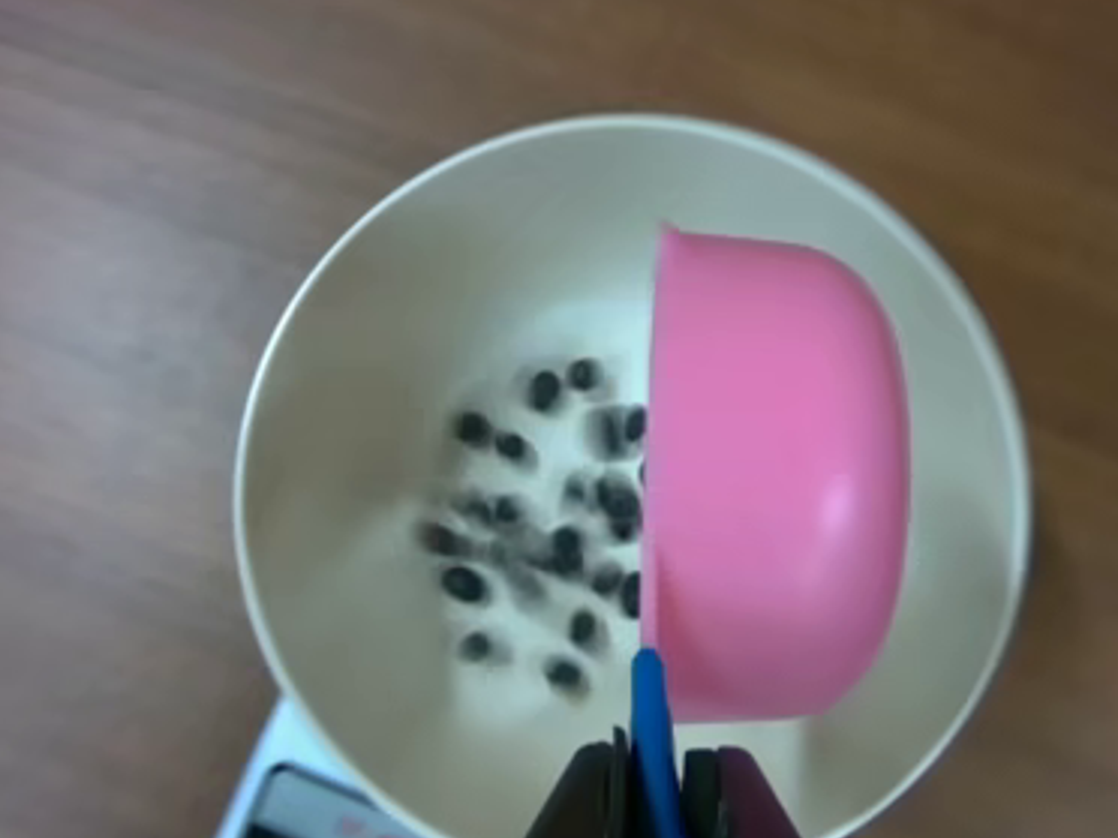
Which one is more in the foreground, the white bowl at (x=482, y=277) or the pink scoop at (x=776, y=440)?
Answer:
The pink scoop.
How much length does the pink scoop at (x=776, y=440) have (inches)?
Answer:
Roughly 2.4 in.
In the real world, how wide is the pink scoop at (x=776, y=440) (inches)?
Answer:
Roughly 1.3 in.
